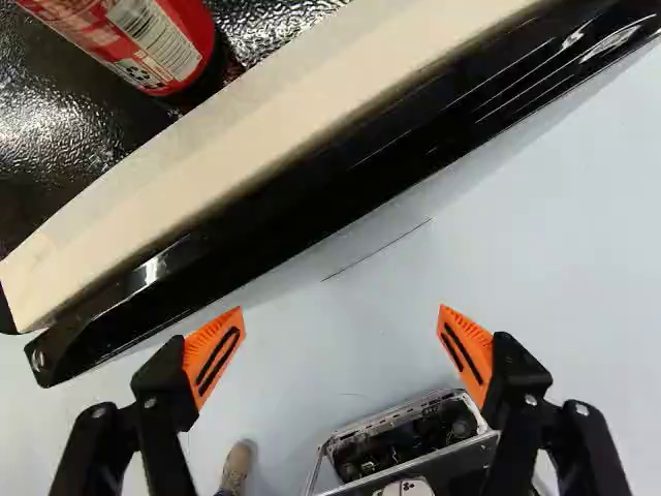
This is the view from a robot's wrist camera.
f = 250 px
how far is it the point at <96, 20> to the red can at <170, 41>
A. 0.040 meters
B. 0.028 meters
B.
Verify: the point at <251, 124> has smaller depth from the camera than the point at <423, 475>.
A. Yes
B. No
A.
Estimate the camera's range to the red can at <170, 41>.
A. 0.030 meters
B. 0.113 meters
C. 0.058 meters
B.
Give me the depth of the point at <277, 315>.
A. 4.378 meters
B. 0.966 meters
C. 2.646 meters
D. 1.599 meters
B.
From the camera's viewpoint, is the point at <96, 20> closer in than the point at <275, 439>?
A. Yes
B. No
A.
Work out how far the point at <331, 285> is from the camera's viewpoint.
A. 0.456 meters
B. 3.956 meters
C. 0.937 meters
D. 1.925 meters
C.
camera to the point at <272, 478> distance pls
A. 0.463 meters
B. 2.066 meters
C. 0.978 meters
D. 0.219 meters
C.
